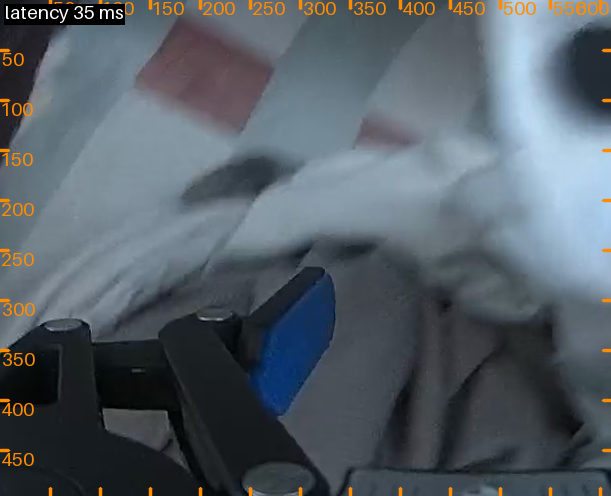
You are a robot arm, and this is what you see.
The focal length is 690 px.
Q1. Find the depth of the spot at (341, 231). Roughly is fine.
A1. I'd estimate 27 cm.

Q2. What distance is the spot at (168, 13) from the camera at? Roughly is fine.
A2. 39 cm or so.

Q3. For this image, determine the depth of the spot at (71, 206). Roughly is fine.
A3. It's 32 cm away.

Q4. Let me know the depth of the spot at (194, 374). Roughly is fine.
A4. Its depth is about 9 cm.

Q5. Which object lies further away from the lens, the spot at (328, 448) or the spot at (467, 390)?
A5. I'd go with the spot at (467, 390).

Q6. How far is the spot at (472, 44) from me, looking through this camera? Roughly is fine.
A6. I'd estimate 45 cm.

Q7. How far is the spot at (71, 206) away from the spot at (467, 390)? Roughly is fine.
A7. They're about 20 cm apart.

